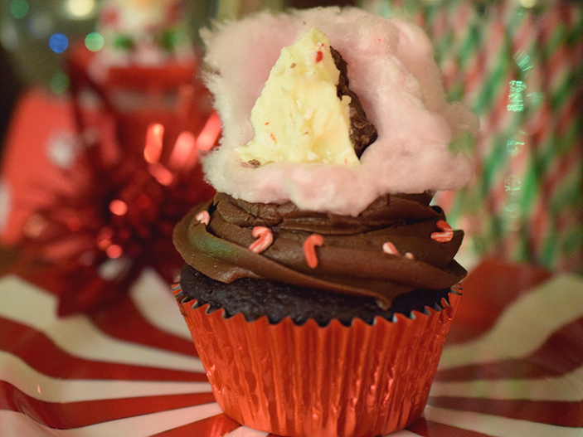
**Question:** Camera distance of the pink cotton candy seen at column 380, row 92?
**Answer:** 226 millimetres.

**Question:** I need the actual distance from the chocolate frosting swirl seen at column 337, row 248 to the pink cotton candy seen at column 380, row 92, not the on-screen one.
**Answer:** 39 millimetres.

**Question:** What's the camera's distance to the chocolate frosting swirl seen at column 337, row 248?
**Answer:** 219 millimetres.

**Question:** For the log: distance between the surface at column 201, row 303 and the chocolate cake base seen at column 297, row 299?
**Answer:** 26 millimetres.

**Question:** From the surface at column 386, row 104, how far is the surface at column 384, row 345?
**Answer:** 57 millimetres.

